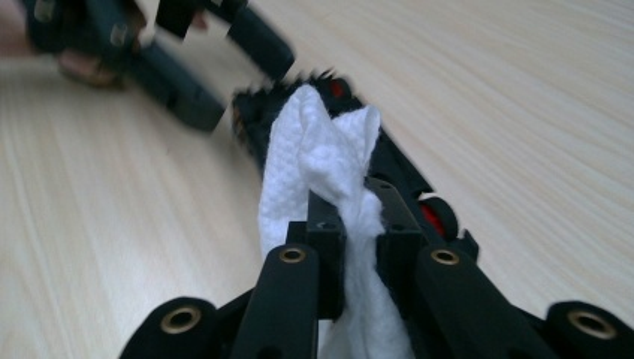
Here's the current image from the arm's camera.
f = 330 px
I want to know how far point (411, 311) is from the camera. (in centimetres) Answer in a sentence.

Point (411, 311) is at a depth of 6.9 cm.

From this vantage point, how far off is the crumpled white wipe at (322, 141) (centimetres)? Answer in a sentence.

The crumpled white wipe at (322, 141) lies at roughly 9.2 cm from the camera.

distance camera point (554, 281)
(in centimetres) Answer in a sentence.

The image puts point (554, 281) at a depth of 14.7 cm.

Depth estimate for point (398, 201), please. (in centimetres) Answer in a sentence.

In this image, the depth of point (398, 201) is roughly 8.8 cm.

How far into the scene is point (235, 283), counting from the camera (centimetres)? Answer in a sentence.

Measured from the camera, point (235, 283) is 14.9 cm away.

